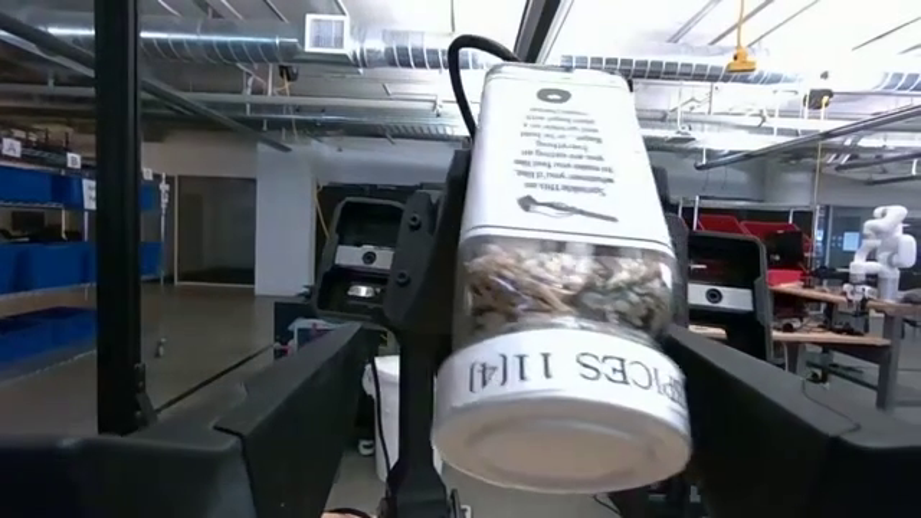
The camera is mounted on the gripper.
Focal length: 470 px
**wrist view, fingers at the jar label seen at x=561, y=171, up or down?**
up

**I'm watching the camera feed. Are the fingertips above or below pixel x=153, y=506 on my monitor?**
above

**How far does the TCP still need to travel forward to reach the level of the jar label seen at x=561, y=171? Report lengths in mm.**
16

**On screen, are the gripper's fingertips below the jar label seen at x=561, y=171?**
yes

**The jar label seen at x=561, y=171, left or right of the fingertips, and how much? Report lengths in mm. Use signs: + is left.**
-13

